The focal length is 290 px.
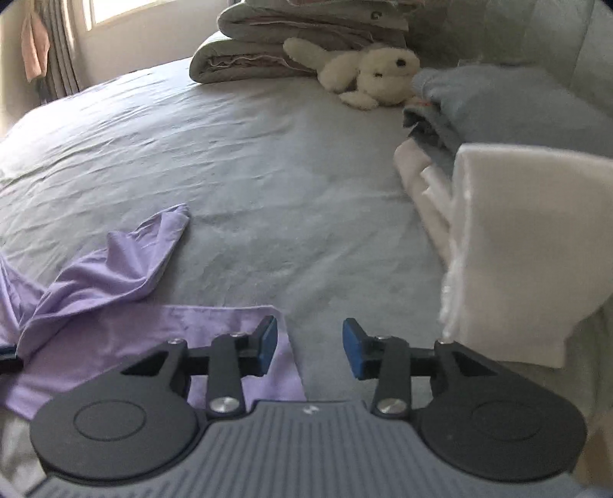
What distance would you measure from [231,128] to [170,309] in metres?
0.313

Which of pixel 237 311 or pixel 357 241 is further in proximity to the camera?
pixel 357 241

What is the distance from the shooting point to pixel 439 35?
1.649 ft

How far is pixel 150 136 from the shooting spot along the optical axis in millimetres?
396

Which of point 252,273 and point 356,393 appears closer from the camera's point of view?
point 356,393

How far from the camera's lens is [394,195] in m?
0.272

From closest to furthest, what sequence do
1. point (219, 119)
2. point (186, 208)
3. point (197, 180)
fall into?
1. point (186, 208)
2. point (197, 180)
3. point (219, 119)

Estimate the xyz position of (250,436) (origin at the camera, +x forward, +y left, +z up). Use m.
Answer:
(0.048, 0.012, -0.036)

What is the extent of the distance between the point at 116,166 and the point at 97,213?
0.387 feet

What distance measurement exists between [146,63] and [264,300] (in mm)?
2518

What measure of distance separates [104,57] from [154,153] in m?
2.390

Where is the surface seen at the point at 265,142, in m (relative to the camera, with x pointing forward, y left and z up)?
(0.354, 0.057, 0.147)

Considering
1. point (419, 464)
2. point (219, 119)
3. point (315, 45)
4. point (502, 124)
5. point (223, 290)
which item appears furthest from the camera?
point (315, 45)

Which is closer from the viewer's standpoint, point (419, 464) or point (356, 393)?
point (419, 464)

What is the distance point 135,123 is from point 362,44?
562mm

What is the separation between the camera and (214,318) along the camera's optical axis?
175 millimetres

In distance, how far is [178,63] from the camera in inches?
39.48

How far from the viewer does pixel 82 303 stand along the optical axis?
0.559ft

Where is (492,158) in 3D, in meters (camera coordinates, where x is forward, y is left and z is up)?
(0.100, -0.080, 0.042)

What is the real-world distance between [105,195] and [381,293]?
334 millimetres

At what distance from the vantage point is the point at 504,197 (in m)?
0.100

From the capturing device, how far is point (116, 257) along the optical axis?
21.2 cm

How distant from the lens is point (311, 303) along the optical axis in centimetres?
19.0
